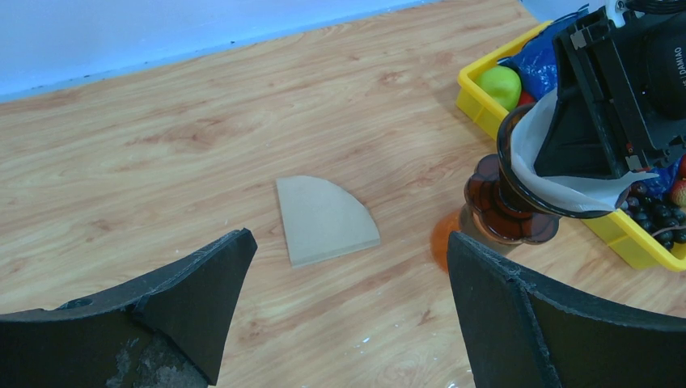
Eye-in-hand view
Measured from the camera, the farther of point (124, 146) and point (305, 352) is point (124, 146).
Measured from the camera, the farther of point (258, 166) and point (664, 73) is point (258, 166).
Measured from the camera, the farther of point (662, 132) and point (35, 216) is point (35, 216).
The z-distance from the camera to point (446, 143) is 53 cm.
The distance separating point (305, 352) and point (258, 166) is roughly 25 cm.
